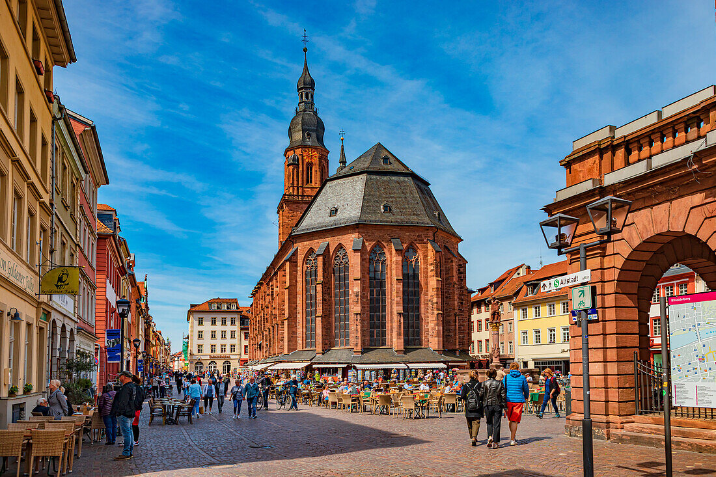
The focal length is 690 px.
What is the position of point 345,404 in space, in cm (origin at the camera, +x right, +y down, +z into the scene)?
(-55, 725, 3009)

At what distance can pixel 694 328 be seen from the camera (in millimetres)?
11703

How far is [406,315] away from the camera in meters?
55.6

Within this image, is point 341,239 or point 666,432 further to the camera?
point 341,239

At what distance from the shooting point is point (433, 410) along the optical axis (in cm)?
2978

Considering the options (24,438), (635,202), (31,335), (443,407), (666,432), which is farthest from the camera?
(443,407)

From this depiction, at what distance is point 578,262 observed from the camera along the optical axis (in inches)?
631

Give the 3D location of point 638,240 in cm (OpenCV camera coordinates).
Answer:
(590, 4, 1448)

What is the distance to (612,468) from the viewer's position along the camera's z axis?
11.4 metres

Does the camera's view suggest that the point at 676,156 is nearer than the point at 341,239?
Yes

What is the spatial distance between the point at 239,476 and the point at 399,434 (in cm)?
759

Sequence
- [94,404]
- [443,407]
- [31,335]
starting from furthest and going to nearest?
[443,407] → [94,404] → [31,335]

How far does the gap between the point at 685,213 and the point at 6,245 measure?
14.3 metres

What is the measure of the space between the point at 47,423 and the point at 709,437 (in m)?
12.1

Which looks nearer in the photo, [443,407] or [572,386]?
[572,386]

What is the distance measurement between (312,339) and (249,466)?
149 ft

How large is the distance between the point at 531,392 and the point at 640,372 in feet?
36.2

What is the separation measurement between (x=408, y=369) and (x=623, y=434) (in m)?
38.2

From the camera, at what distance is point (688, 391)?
36.8ft

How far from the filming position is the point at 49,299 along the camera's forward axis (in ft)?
68.7

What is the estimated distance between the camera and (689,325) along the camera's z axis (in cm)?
1182

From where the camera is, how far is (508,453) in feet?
45.7

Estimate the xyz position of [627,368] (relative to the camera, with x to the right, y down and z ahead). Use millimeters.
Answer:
(5902, 2855, 15109)
